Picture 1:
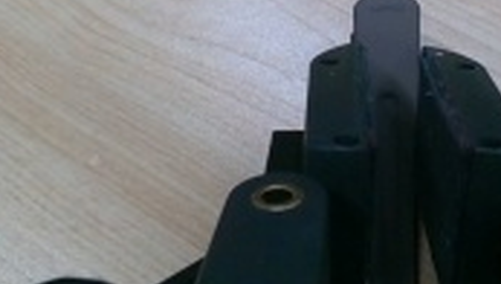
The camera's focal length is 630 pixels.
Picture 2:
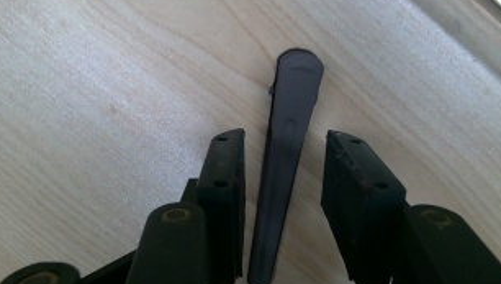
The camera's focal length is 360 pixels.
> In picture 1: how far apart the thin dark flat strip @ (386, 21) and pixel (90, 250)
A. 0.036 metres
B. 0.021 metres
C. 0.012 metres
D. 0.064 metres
D
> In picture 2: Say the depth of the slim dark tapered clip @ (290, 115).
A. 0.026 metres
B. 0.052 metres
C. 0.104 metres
C
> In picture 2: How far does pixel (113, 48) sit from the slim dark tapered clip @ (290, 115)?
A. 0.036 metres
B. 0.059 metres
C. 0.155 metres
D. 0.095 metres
B
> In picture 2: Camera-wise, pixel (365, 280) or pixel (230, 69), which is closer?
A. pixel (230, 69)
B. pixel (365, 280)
B
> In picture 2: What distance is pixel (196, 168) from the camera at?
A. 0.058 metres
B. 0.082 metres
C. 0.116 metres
C
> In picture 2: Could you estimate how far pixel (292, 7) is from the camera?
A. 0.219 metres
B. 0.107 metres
B
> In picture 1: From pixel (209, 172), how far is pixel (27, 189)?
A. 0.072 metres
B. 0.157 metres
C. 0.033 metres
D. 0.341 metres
C
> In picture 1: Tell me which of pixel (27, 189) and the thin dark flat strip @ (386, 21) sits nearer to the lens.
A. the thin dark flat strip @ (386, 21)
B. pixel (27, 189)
A
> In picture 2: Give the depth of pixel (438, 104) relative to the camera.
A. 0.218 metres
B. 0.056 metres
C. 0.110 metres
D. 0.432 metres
C
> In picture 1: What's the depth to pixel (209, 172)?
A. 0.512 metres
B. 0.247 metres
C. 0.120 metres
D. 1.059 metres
C
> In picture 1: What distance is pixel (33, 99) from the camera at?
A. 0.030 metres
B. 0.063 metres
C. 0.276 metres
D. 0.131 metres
D
